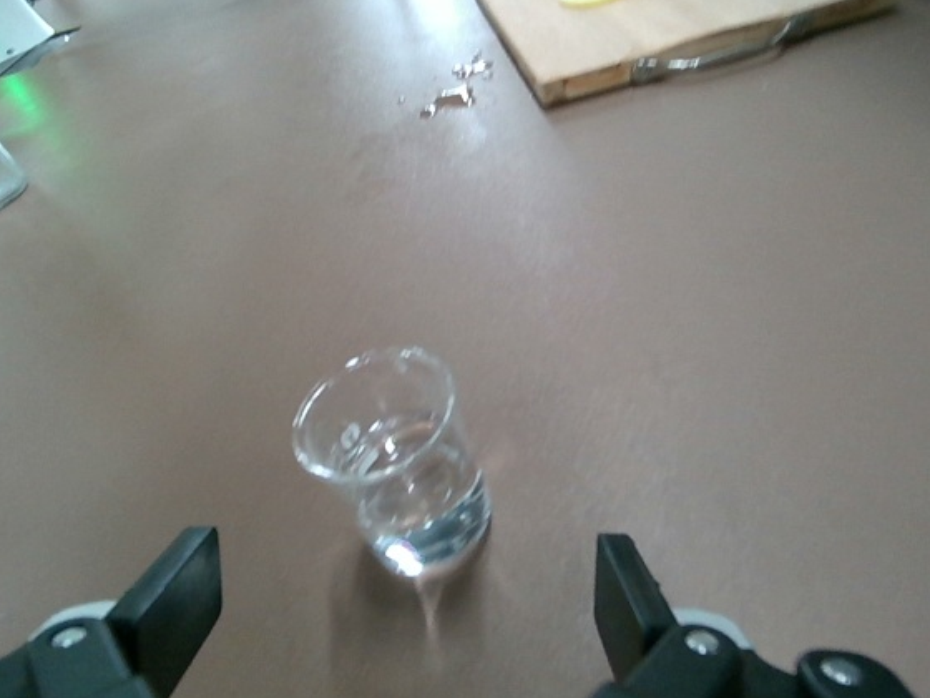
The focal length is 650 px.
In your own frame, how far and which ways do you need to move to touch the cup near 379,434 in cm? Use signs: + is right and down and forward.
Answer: -1.4, -1.4, 5.0
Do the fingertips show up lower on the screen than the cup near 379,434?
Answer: yes
